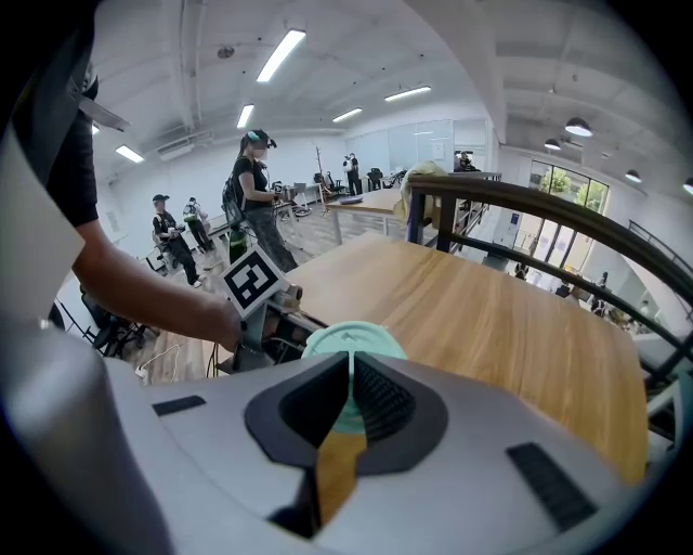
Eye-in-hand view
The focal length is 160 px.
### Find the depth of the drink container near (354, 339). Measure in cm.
The camera is 12.2 centimeters from the drink container near (354, 339).

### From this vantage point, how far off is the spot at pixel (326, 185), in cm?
542.8 centimeters, roughly.

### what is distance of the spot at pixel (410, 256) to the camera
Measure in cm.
Somewhere near 56.0 centimeters.

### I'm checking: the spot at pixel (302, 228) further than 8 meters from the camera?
no

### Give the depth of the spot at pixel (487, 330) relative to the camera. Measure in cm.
It's about 28.3 centimeters away.

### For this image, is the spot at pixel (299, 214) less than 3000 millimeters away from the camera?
no

